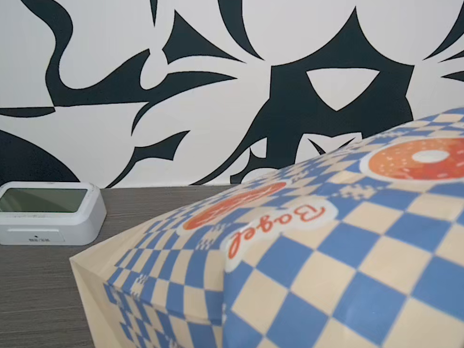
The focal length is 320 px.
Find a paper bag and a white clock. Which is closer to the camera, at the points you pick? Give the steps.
Paper bag: at (327, 289), depth ≈ 6.3 cm
White clock: at (42, 213), depth ≈ 41.1 cm
Depths: 6.3 < 41.1
Answer: paper bag
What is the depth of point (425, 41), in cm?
48.5
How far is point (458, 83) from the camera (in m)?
0.531
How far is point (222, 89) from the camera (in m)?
0.493
